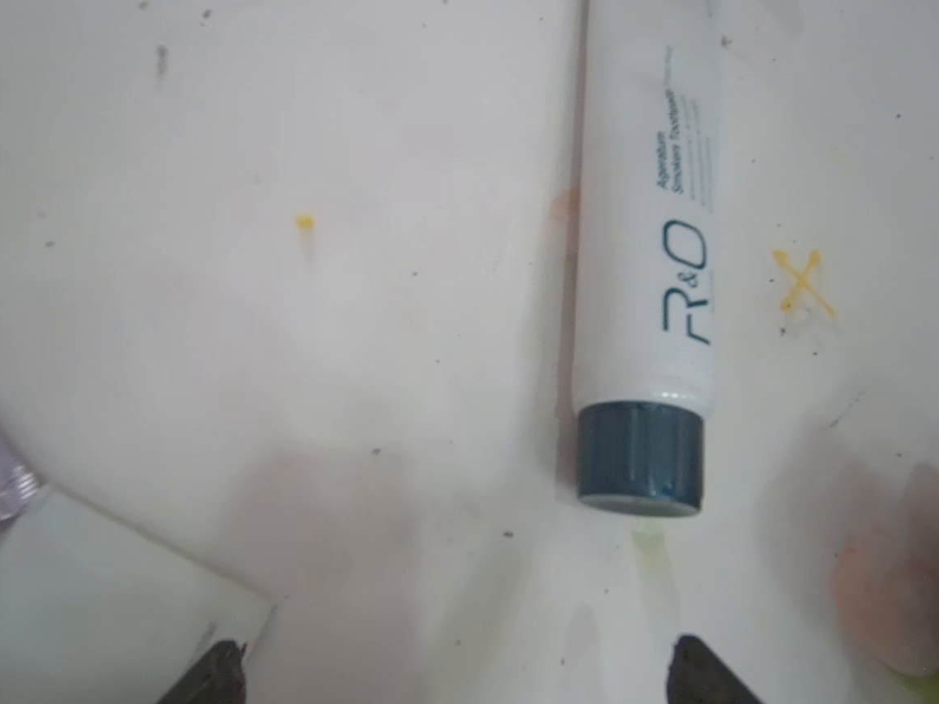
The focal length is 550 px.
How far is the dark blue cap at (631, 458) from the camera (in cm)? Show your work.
True span ≈ 2.8 cm
Opposite edges: (578, 458), (702, 458)
Span in the image = 702 - 578 = 124 px
Distance from the camera = focal length × true span / span in the image = 550 × 2.8 / 124 = 12.4 cm
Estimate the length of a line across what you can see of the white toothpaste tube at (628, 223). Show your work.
True span ≈ 3.4 cm
Opposite edges: (581, 222), (712, 227)
Span in the image = √((712 - 581)² + (227 - 222)²) = 131 px
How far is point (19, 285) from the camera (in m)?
0.113
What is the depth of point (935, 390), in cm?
17.6
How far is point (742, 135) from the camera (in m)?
0.177
